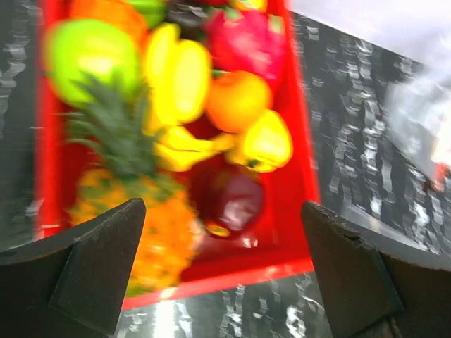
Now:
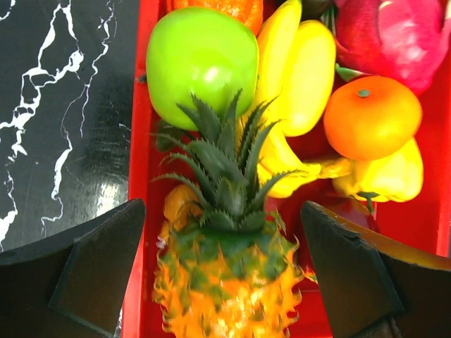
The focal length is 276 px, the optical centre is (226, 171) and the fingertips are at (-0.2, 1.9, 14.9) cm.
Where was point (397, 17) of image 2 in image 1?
[239, 31]
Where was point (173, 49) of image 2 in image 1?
[67, 44]
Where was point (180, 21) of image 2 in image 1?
[72, 25]
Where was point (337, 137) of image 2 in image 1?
[216, 117]
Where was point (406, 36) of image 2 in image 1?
[248, 44]
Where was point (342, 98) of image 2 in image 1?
[213, 86]
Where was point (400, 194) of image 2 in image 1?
[274, 155]
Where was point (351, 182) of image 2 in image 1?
[238, 153]
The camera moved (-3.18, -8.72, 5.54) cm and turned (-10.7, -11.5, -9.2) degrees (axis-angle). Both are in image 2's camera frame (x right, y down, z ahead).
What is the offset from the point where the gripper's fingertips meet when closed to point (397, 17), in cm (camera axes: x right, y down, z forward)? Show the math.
Same point in image 1: (239, 31)
Lens distortion: small
Corrected for the turn = (239, 31) rotated by (10.7, 11.5, 9.2) degrees = (332, -40)
Disparity in x = 332 - 397 = -65 px
Pixels from centre = 332 - 226 = 106 px
Depth = (focal length * move right - pixels from centre * move ahead) / disparity = (276 * (-3.18) - 106 * 5.54) / (-65) = (-877.68 - 587.24) / (-65) = -1464.92 / (-65) = 22.5 cm
Right of the camera: about 14.1 cm
Down from the camera: about -12.8 cm
Offset = (right, down, depth) - fingertips = (14.1, -12.8, 22.5) - (-0.2, 1.9, 14.9) = (14.3, -14.7, 7.6) cm
Between the fingers? no
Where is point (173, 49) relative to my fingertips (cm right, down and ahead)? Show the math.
Same point in image 1: (67, 44)
Lens distortion: small
Corrected for the turn = (67, 44) rotated by (10.7, 11.5, 9.2) degrees = (147, -31)
Disparity in y = -31 - 49 = -80 px
Pixels from centre = -31 - 171 = -202 px
Depth = (focal length * move down - pixels from centre * move ahead) / disparity = (276 * (-8.72) - (-202) * 5.54) / (-80) = (-2406.72 - (-1119.08)) / (-80) = -1287.64 / (-80) = 16.1 cm
Right of the camera = (x - centre x) * depth / focal length = (173 - 226) * 16.1 / 276 = -3.1 cm
Down from the camera = (y - centre y) * depth / focal length = (49 - 171) * 16.1 / 276 = -7.1 cm
Offset = (right, down, depth) - fingertips = (-3.1, -7.1, 16.1) - (-0.2, 1.9, 14.9) = (-2.9, -9.0, 1.2) cm
Between the fingers? no
